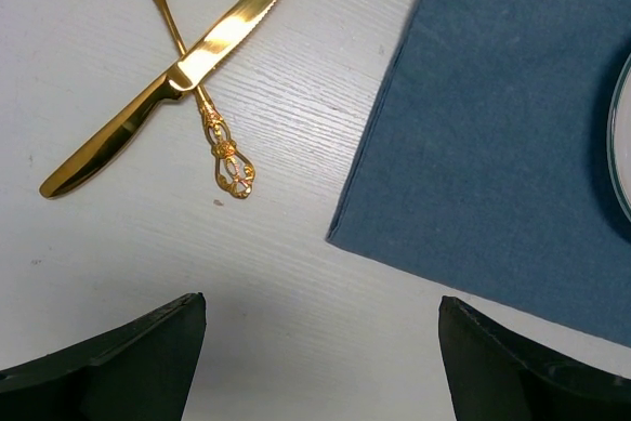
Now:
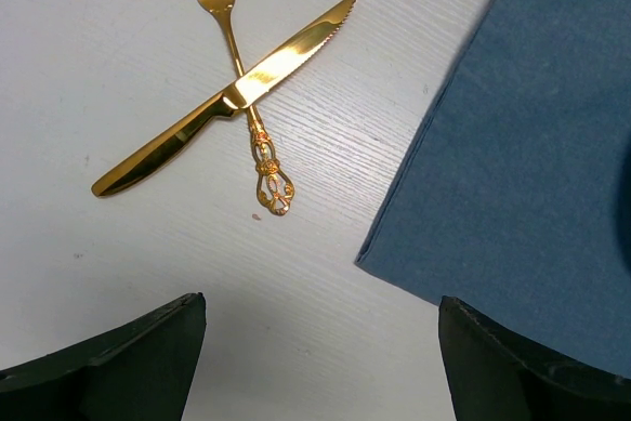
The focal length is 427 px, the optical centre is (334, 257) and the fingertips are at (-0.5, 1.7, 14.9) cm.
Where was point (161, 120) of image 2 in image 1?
[104, 110]
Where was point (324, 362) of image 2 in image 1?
[307, 343]
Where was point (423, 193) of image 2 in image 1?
[389, 160]
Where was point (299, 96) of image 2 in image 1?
[248, 71]
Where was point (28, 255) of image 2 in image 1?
out of view
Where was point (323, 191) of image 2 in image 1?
[284, 168]
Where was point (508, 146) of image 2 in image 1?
[472, 103]
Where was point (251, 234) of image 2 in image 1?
[215, 221]
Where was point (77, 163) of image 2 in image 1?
[21, 165]
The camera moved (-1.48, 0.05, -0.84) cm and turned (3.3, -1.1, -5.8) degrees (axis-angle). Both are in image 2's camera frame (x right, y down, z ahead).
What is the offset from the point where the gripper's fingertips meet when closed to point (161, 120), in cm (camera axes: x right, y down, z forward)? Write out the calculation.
Match in image 1: (104, 110)
Lens distortion: small
With the camera's turn undone = (104, 110) rotated by (-3.3, 1.1, 5.8) degrees = (133, 117)
Shift in x = 133 - 161 = -28 px
Pixels from centre = 133 - 334 = -201 px
Depth = (focal length * move right - pixels from centre * move ahead) / shift = (427 * (-1.48) - (-201) * (-0.84)) / (-28) = (-631.96 - 168.84) / (-28) = -800.8 / (-28) = 28.6 cm
Right of the camera: about -11.7 cm
Down from the camera: about -9.3 cm
Offset = (right, down, depth) - fingertips = (-11.7, -9.3, 28.6) - (-0.5, 1.7, 14.9) = (-11.2, -11.0, 13.7) cm
Between the fingers? no
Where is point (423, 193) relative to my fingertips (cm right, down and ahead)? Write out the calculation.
Match in image 1: (389, 160)
Lens distortion: small
With the camera's turn undone = (389, 160) rotated by (-3.3, 1.1, 5.8) degrees = (405, 192)
Shift in x = 405 - 423 = -18 px
Pixels from centre = 405 - 334 = 71 px
Depth = (focal length * move right - pixels from centre * move ahead) / shift = (427 * (-1.48) - 71 * (-0.84)) / (-18) = (-631.96 - (-59.64)) / (-18) = -572.32 / (-18) = 31.8 cm
Right of the camera = (x - centre x) * depth / focal length = (423 - 334) * 31.8 / 427 = 6.6 cm
Down from the camera = (y - centre y) * depth / focal length = (193 - 257) * 31.8 / 427 = -4.8 cm
Offset = (right, down, depth) - fingertips = (6.6, -4.8, 31.8) - (-0.5, 1.7, 14.9) = (7.1, -6.5, 16.9) cm
Between the fingers? no
